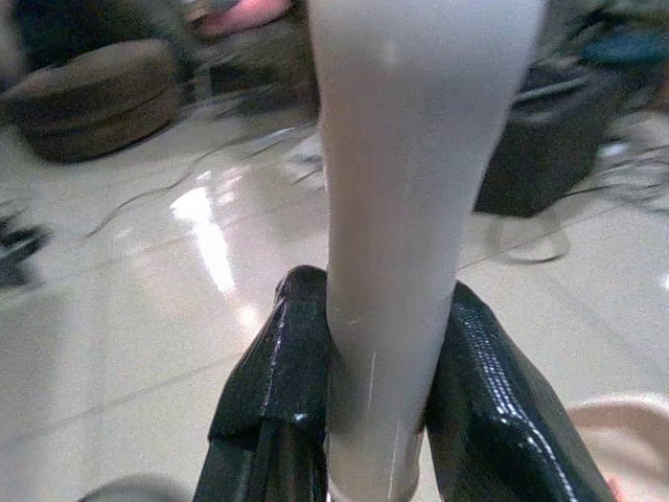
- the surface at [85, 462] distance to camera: 821 millimetres
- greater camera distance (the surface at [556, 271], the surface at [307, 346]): the surface at [556, 271]
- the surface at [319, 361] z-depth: 60 millimetres
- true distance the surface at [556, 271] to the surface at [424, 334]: 1067 millimetres
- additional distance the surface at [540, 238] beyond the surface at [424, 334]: 1026 millimetres
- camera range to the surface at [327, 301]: 71 millimetres
